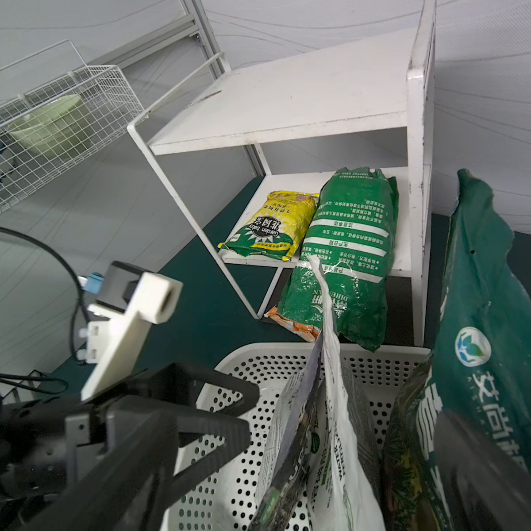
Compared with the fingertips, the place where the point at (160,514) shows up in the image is lower.
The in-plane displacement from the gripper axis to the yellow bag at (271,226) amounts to 1.6 inches left and 2.1 inches down.
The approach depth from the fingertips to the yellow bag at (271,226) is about 12.7 inches.
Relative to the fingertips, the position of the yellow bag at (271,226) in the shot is higher.
